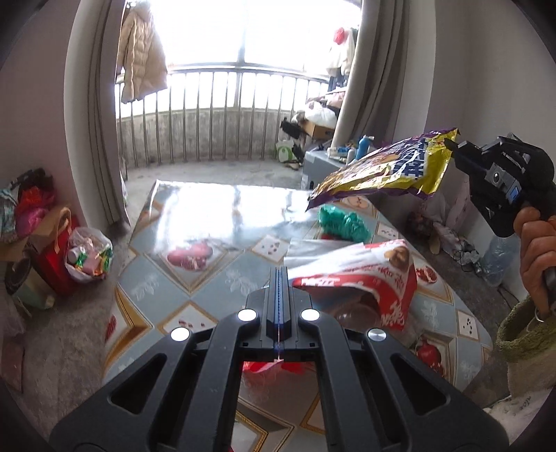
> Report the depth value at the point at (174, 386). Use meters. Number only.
0.04
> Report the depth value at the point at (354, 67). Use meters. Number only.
1.12
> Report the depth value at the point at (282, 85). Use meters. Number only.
1.99
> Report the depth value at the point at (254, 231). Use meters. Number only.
0.42
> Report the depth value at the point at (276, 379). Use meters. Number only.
0.19
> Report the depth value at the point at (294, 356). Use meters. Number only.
0.07
